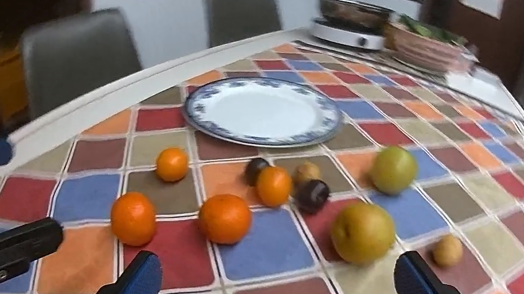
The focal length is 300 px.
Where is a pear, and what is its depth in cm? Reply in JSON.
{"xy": [363, 232], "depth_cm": 20.0}
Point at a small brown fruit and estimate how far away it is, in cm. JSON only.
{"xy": [447, 250], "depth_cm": 21.5}
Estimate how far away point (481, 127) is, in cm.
50.7
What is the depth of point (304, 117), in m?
0.414
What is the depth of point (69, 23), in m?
0.650
